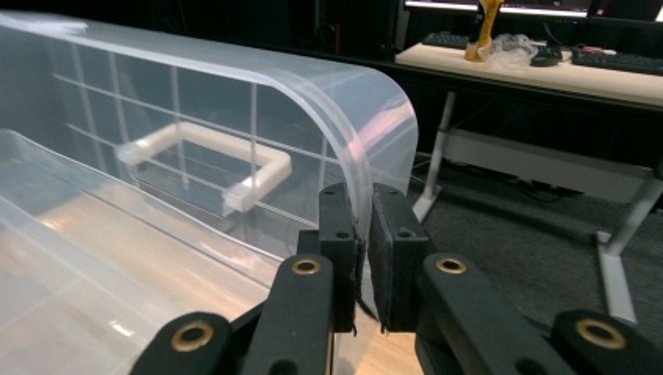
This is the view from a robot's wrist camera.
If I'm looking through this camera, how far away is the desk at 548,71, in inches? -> Close to 36.1 inches.
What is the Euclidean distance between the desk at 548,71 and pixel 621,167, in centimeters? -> They're about 59.2 centimeters apart.
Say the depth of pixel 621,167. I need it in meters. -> Pixel 621,167 sits about 1.209 meters away.
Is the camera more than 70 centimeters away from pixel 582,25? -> Yes.
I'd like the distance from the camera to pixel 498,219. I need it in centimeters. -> About 153.7 centimeters.
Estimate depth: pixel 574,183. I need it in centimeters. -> Roughly 130.0 centimeters from the viewpoint.
